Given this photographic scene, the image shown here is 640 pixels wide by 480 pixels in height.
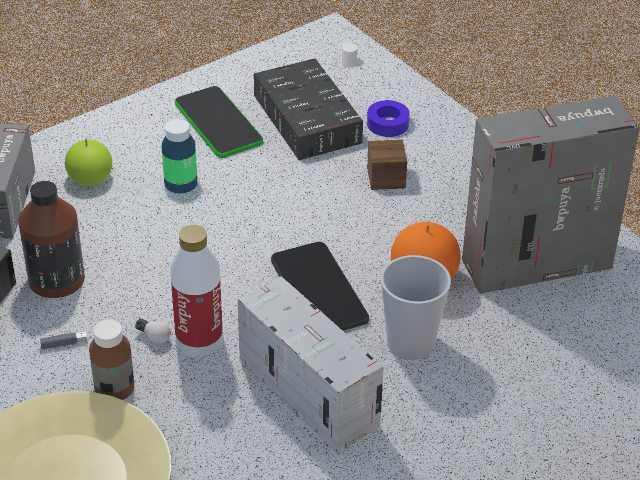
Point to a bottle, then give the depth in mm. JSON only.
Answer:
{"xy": [179, 157], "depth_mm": 1854}

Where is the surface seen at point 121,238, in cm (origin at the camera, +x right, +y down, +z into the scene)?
(-24.5, -0.2, 182.7)

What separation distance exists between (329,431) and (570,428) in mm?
264

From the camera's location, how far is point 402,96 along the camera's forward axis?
6.739 feet

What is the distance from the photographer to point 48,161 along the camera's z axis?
1.939 metres

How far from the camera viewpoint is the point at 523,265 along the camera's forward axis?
1747 millimetres

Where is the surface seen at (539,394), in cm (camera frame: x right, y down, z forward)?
(24.4, 17.1, 164.1)

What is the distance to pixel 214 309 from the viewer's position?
5.388 ft

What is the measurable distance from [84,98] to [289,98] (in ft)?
4.116

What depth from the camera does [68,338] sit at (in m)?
1.683

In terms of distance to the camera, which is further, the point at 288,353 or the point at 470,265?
the point at 470,265

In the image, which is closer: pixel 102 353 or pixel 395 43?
pixel 102 353

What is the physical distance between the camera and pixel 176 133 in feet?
6.028

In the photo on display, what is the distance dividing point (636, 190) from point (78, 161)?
4.657 feet

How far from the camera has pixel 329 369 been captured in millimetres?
1535

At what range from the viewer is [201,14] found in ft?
11.119

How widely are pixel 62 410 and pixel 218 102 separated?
1.916 feet

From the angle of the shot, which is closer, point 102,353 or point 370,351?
point 102,353
